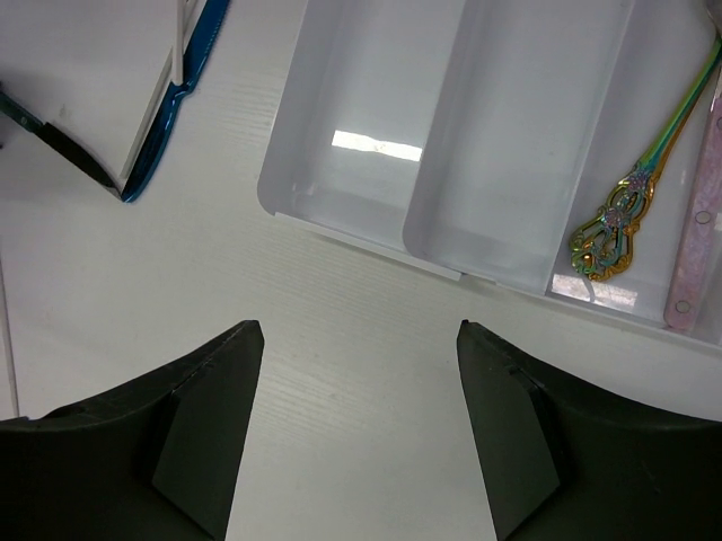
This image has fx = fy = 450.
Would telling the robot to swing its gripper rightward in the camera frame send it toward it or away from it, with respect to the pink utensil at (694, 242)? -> toward it
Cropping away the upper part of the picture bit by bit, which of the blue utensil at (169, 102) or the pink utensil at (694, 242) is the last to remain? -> the pink utensil
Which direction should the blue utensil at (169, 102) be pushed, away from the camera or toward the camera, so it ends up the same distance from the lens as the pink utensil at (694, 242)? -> toward the camera
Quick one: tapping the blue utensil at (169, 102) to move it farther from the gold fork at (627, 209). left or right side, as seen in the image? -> right
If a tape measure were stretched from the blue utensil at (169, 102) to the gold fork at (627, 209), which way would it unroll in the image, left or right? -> right
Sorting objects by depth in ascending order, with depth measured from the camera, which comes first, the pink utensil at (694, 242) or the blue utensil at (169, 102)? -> the pink utensil
